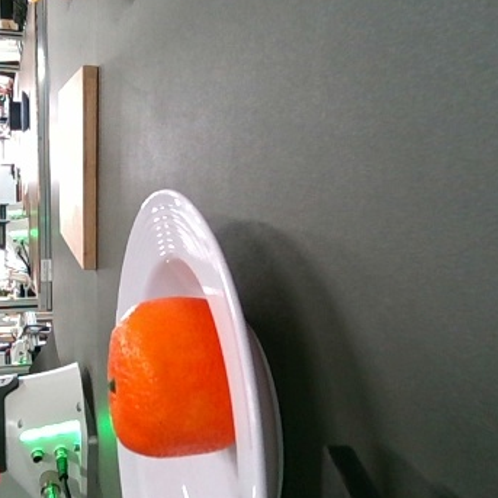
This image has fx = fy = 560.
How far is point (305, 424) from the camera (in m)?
0.208
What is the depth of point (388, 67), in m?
0.157
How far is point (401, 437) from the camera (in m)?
0.156
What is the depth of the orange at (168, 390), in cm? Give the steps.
Real size ~ 6.3 cm
Edge pixels: (159, 300), (176, 454)
Size in the image = sqrt((176 - 159)**2 + (454 - 300)**2) = 155 px
Distance from the camera = focal length * real size / size in the image = 560 * 6.3 / 155 = 22.8 cm
